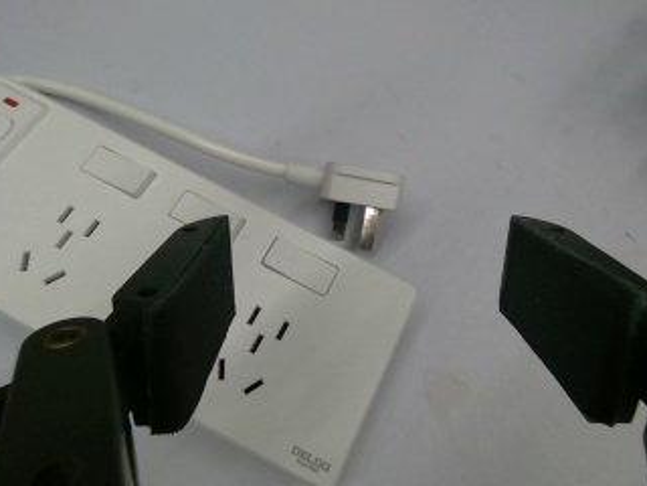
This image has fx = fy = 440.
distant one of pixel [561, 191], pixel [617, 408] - Pixel [561, 191].
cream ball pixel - Cream ball not found.
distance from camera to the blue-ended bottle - Not found.
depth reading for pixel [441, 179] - 9.0 in.
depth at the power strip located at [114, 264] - 7.0 in.
